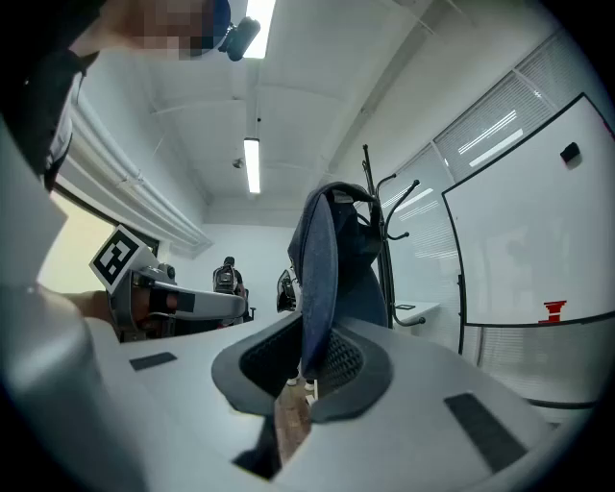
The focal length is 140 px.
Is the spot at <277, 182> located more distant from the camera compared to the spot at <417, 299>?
yes
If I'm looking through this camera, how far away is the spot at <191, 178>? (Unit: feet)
7.4 ft
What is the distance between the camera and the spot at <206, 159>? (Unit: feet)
6.8 ft
